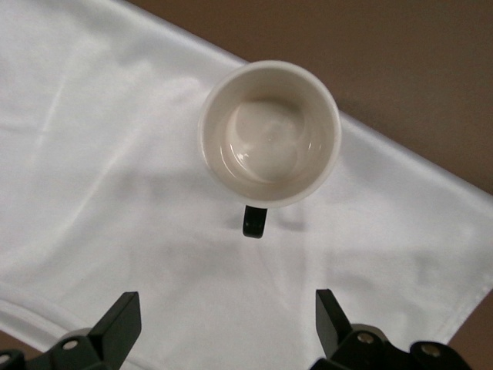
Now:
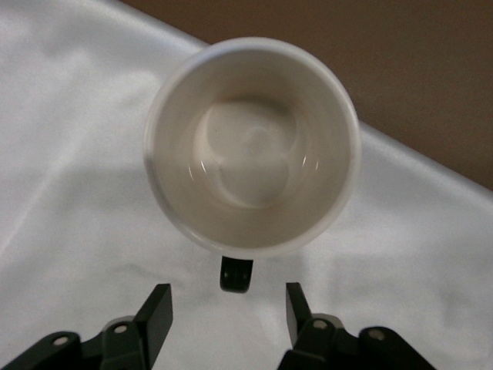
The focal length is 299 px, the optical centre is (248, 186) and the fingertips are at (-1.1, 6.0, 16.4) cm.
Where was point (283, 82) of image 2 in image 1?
[293, 88]
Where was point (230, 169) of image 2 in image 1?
[253, 153]
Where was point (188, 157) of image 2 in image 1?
[221, 142]
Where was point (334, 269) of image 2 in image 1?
[330, 234]
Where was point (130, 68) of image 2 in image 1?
[180, 75]
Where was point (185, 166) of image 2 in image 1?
[219, 149]
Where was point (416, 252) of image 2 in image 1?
[396, 223]
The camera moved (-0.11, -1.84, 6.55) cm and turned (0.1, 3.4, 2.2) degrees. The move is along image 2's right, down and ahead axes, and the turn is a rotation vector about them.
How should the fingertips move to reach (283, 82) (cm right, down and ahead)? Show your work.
Match in image 1: (293, 88)
Lens distortion: small
Without the rotation = (293, 88) rotated by (-0.1, -3.4, -2.2) degrees = (271, 88)
Parallax in x = 271 - 283 = -12 px
Pixels from centre = 271 - 248 = 23 px
Depth = (focal length * move right - pixels from centre * move ahead) / parallax = (299 * (-0.11) - 23 * 6.55) / (-12) = (-32.89 - 150.65) / (-12) = -183.54 / (-12) = 15.3 cm
Right of the camera = (x - centre x) * depth / focal length = (283 - 248) * 15.3 / 299 = 1.8 cm
Down from the camera = (y - centre y) * depth / focal length = (82 - 186) * 15.3 / 299 = -5.3 cm
Offset = (right, down, depth) - fingertips = (1.8, -5.3, 15.3) - (-1.1, 6.0, 16.4) = (2.9, -11.3, -1.1) cm
Would closing now pinch that exact spot? no
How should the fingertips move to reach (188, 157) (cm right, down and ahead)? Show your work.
Match in image 1: (221, 142)
Lens distortion: small
Without the rotation = (221, 142) rotated by (-0.1, -3.4, -2.2) degrees = (201, 144)
Parallax in x = 201 - 188 = 13 px
Pixels from centre = 201 - 248 = -47 px
Depth = (focal length * move right - pixels from centre * move ahead) / parallax = (299 * (-0.11) - (-47) * 6.55) / 13 = (-32.89 - (-307.85)) / 13 = 274.96 / 13 = 21.2 cm
Right of the camera = (x - centre x) * depth / focal length = (188 - 248) * 21.2 / 299 = -4.3 cm
Down from the camera = (y - centre y) * depth / focal length = (157 - 186) * 21.2 / 299 = -2.1 cm
Offset = (right, down, depth) - fingertips = (-4.3, -2.1, 21.2) - (-1.1, 6.0, 16.4) = (-3.2, -8.1, 4.8) cm
Would closing now pinch that exact spot? no
